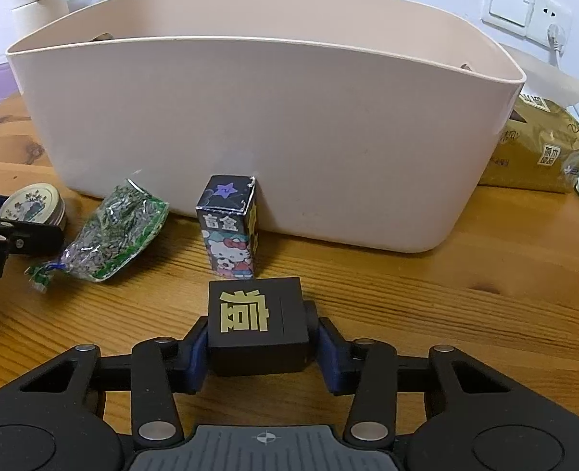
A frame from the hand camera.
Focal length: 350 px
Give me the direct distance from point 9,70 to point 42,440. Give it in m. Just the number.
Answer: 0.797
Would you say point 272,150 sits under 0.07 m away from the camera? Return a boolean.
Answer: False
Point 519,328 is how far from the camera in m? Just the number.
Answer: 0.175
Find the distance between point 42,440 and the camera. Give it in m. Just the number.
Answer: 0.044
depth from camera for point 102,71
Give it in m. Just the number.
Answer: 0.133
